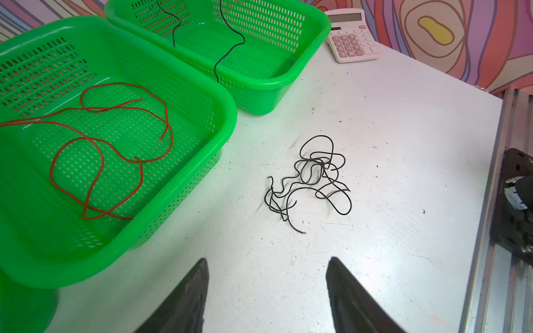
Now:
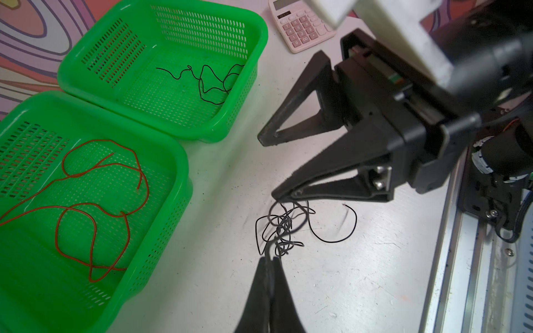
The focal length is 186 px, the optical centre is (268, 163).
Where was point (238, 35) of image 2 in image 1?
[294, 27]
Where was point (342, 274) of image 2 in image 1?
[372, 279]
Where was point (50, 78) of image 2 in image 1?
[98, 8]
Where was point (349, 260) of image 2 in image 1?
[380, 265]
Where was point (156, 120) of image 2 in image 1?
[210, 68]
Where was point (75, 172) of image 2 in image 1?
[93, 107]
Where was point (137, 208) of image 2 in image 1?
[155, 158]
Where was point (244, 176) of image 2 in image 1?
[277, 156]
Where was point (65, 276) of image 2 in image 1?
[55, 207]
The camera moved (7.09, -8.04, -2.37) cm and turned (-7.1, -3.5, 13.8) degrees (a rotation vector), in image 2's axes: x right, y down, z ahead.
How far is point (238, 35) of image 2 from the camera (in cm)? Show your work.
Same point in image 1: (294, 27)
Lens distortion: small, but non-square pixels can throw off triangulation
Estimated depth ≈ 38.9 cm
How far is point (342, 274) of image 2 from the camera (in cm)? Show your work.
Same point in image 1: (372, 279)
Lens distortion: small, but non-square pixels can throw off triangulation
Estimated depth ≈ 27.9 cm
